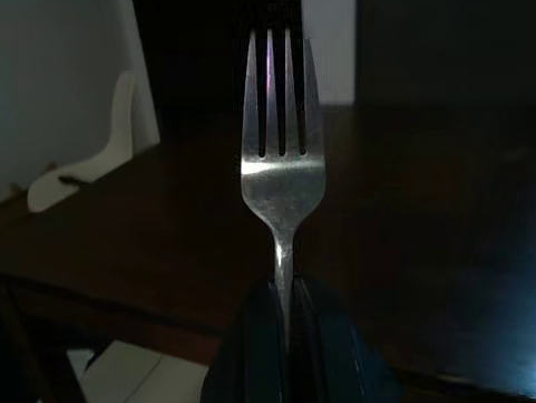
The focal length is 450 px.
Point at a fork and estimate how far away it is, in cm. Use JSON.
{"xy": [282, 182], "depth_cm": 11.9}
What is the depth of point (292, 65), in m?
0.129
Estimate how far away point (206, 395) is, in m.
0.074
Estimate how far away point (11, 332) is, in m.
0.503
